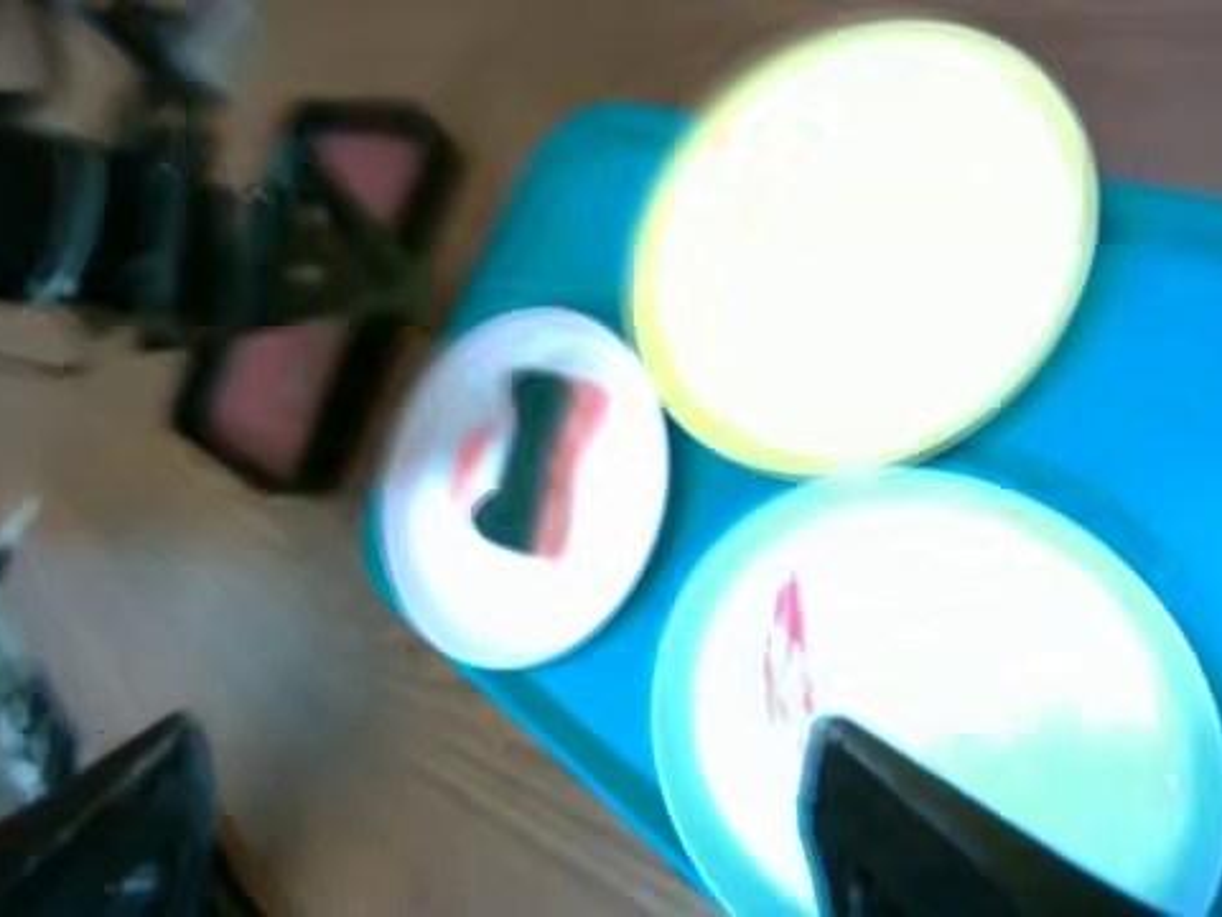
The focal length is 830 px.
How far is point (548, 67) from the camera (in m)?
0.488
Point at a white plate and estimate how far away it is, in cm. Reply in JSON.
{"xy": [502, 607], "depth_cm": 42.0}
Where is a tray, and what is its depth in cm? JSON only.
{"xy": [1159, 434], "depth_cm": 27.1}
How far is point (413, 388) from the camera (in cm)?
50.2
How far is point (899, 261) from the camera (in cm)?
32.9
